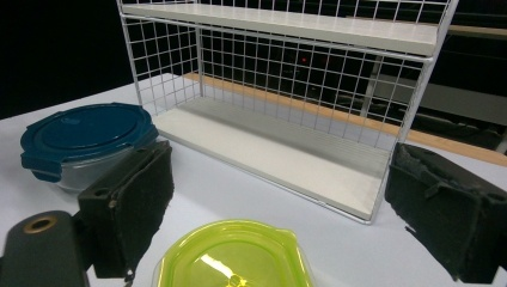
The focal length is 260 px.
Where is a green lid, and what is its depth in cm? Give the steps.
Pixel: (232, 254)
Opposite edges: (166, 252), (301, 252)
Apparent size = 301 - 166 = 135 px
Real size: about 10.0 cm
Distance = focal length * real size / apparent size = 260 * 10.0 / 135 = 19.3 cm
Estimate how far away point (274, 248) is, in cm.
19.9
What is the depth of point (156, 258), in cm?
25.2
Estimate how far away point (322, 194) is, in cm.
31.9
